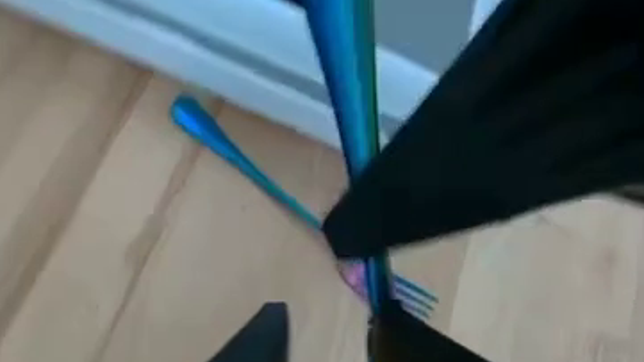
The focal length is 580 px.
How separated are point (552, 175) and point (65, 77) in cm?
30.2

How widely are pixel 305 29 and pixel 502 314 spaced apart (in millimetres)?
224

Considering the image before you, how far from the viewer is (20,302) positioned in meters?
0.277

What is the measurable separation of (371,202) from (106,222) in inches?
8.97

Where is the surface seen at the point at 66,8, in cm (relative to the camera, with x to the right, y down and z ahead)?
(-14.5, -9.8, 32.2)

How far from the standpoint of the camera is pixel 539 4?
106mm

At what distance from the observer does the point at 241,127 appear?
366 millimetres

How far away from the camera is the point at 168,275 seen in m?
0.312

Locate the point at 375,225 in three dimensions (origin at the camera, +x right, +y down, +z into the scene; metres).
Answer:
(0.011, 0.010, 0.123)

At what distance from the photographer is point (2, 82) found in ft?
1.040

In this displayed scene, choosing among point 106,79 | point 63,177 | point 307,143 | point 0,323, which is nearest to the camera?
point 0,323

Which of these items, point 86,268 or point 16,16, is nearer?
point 86,268

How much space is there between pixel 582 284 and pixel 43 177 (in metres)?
0.366

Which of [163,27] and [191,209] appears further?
[163,27]

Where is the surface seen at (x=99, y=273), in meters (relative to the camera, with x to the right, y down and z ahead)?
(-0.120, 0.050, 0.298)

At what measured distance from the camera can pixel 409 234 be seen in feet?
0.393

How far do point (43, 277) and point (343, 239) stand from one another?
0.222 meters

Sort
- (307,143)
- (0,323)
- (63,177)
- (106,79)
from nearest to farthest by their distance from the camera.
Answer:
(0,323), (63,177), (106,79), (307,143)

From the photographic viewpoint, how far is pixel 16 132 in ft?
1.016

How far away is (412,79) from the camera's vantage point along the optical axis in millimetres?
377

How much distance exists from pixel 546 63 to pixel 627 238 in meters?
0.405

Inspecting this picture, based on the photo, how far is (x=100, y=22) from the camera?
328 millimetres
